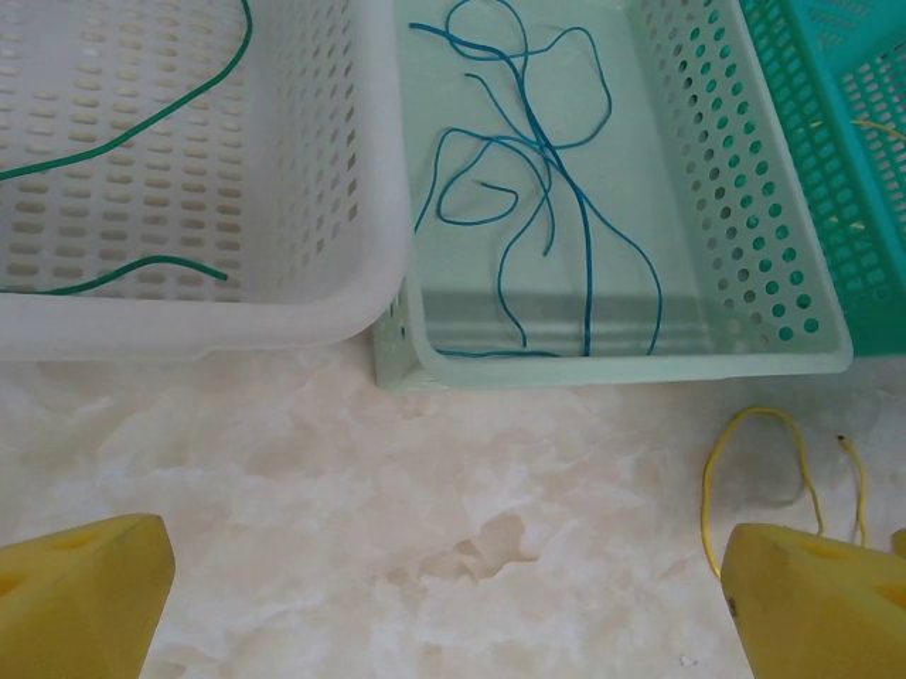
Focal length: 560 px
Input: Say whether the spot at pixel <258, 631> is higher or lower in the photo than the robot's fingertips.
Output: The spot at pixel <258, 631> is lower in the photo.
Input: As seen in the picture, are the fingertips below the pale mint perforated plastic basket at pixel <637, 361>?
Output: Yes.
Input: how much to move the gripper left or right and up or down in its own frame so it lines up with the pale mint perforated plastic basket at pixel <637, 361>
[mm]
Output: Move the gripper 80 mm to the right and 38 mm down.
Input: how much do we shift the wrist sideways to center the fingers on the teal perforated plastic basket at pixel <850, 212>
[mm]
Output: Close to 232 mm to the right.
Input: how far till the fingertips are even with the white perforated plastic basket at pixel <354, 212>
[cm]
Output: I'd say 12.5 cm.
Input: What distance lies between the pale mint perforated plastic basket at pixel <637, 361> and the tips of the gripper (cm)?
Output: approx 16.6 cm
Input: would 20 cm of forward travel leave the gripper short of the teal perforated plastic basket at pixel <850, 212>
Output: Yes
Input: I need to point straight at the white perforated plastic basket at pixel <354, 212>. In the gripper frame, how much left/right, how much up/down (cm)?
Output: To line the gripper up with the white perforated plastic basket at pixel <354, 212> in its own frame, it should move 3.3 cm to the left and 2.8 cm up.
